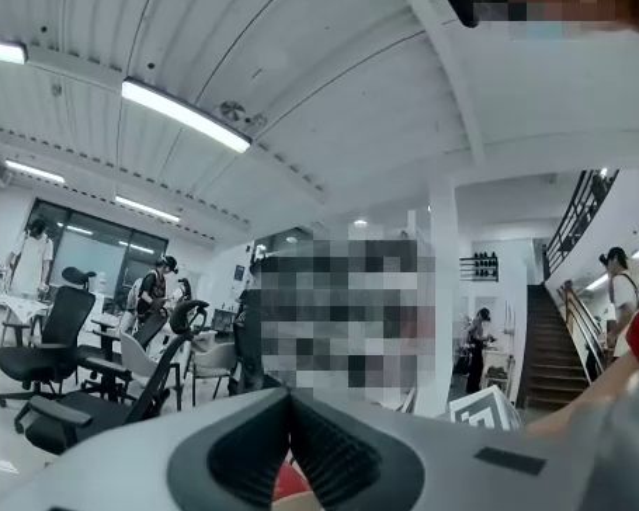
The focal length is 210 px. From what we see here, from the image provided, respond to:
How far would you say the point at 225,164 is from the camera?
2.539m

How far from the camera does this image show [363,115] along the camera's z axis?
179.8 cm

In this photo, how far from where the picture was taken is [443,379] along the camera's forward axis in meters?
1.474

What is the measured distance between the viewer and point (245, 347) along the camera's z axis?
5.477 ft

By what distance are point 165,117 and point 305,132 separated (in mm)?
1507

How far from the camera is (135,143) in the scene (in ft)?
6.519

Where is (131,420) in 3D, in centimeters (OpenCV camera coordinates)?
(-65.9, 58.1, 43.2)

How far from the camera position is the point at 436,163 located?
2.103 meters

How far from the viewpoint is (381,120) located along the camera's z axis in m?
1.816

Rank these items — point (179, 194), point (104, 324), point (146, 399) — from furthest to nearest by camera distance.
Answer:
1. point (179, 194)
2. point (104, 324)
3. point (146, 399)

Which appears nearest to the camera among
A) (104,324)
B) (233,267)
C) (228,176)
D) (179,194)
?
(104,324)

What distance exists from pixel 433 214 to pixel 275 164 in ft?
5.690

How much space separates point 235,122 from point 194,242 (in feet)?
10.989

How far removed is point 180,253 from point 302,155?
11.705ft

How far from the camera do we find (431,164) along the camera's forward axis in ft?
7.039

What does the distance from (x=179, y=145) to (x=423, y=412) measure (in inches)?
146.98

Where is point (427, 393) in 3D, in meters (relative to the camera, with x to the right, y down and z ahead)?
(0.916, 1.073, 1.440)

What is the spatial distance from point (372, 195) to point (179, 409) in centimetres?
295.1

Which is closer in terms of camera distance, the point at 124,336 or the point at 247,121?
the point at 124,336

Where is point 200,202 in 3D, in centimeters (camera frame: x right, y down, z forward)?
(-211.6, -101.5, 345.1)

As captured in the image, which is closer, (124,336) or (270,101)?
(124,336)

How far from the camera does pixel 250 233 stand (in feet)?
14.160

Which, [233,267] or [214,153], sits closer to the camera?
[214,153]
